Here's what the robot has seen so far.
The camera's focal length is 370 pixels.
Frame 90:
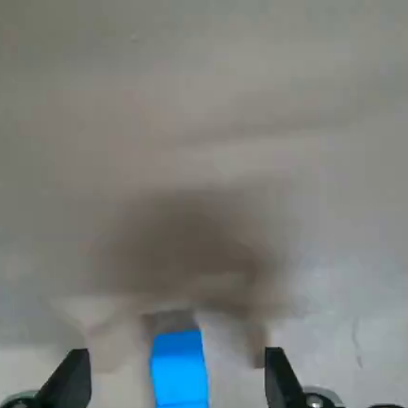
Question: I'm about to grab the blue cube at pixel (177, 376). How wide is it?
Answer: Maybe 20 mm.

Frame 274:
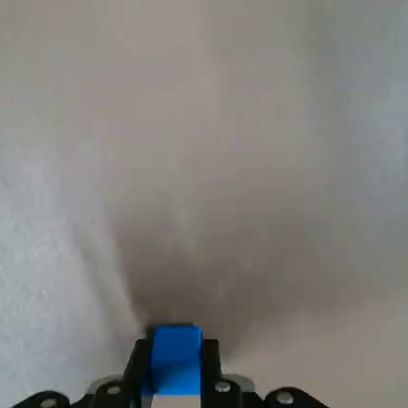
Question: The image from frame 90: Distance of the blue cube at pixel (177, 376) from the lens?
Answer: It's 136 mm away.

